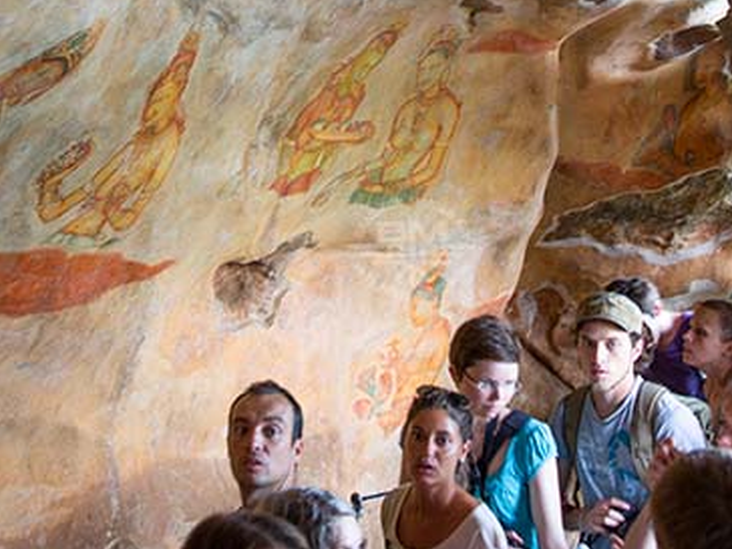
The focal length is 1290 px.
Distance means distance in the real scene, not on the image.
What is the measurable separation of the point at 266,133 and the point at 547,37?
9.47 feet

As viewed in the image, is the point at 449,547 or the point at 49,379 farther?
the point at 49,379

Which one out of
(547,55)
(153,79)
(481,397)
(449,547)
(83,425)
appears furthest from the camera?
(547,55)

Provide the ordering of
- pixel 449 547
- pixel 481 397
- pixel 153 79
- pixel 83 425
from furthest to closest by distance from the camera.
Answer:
1. pixel 83 425
2. pixel 153 79
3. pixel 481 397
4. pixel 449 547

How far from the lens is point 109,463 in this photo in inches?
314

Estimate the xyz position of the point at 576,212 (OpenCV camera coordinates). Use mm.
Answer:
(1991, -590, 12193)

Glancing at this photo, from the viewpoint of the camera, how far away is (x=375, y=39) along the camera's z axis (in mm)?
8303

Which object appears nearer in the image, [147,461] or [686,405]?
[686,405]

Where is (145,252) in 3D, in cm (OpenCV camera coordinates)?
(-130, -13, 769)

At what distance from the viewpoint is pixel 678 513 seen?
2452mm

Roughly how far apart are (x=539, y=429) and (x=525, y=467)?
0.45ft

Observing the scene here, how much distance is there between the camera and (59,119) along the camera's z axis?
245 inches

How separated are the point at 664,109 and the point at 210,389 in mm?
5370

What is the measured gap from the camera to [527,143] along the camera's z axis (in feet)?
35.4

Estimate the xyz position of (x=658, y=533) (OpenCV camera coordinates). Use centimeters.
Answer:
(56, 50, 248)

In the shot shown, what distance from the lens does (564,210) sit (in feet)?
40.1

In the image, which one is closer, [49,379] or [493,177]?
[49,379]

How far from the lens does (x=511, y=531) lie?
163 inches

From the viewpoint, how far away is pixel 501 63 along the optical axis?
9.87m

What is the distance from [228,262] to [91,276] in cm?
142

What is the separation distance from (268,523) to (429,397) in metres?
1.59

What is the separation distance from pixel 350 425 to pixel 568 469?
542 cm

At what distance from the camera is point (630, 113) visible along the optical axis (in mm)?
11800
